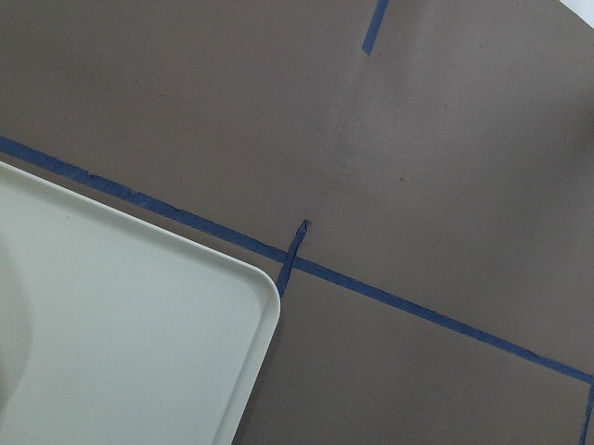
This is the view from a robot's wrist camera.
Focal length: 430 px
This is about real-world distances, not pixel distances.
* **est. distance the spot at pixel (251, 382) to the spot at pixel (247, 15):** 11.8in
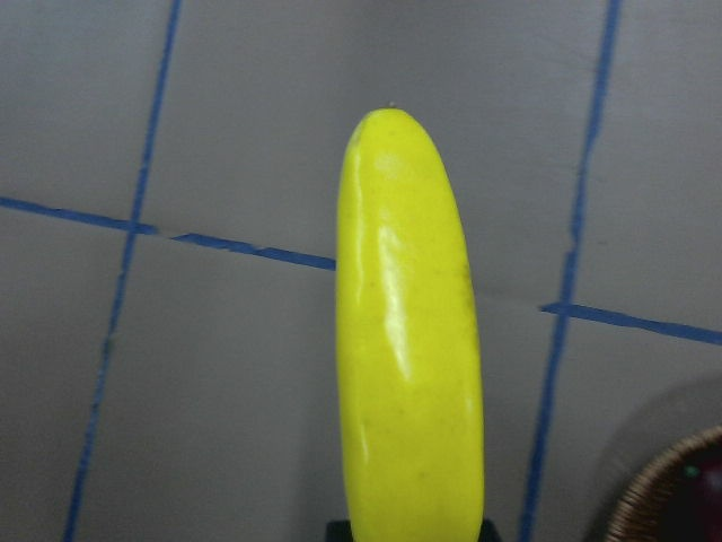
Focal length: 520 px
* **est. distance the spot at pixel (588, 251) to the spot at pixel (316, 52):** 11.7in
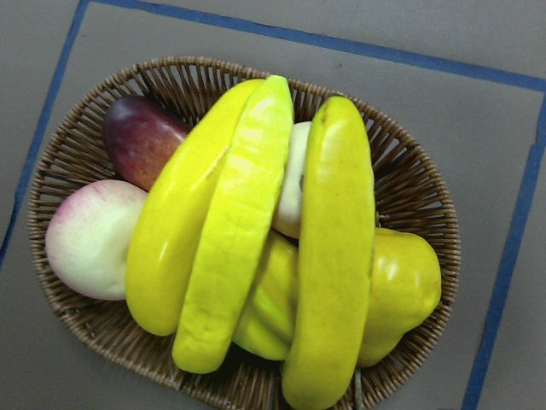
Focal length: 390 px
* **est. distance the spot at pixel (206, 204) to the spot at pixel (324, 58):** 6.8in
